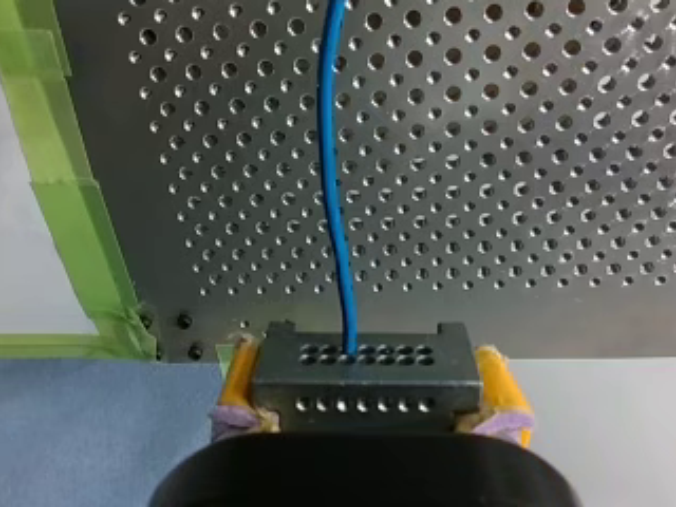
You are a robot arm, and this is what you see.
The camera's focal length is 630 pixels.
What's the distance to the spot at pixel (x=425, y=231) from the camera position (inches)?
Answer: around 15.6 in
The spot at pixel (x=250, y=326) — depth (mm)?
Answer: around 455 mm
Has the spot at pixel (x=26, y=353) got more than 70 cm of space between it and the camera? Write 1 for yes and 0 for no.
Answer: 0
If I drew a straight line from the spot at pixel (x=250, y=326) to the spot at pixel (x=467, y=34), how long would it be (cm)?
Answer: around 24.5 cm
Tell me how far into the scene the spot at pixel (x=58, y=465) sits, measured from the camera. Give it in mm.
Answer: around 612 mm
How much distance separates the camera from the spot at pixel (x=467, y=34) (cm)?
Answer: around 32.7 cm
